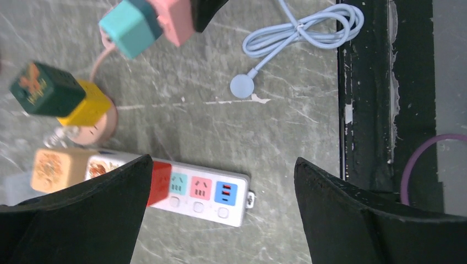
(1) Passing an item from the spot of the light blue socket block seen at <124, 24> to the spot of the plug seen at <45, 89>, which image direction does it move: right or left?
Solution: left
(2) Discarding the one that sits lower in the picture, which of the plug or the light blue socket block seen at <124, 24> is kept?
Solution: the light blue socket block
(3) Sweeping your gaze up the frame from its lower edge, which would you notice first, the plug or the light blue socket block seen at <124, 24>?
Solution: the plug
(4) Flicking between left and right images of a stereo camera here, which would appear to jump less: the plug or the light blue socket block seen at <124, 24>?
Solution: the plug
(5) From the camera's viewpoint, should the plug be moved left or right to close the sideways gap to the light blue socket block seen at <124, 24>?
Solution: right
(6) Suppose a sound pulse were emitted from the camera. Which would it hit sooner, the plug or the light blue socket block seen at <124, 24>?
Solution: the light blue socket block
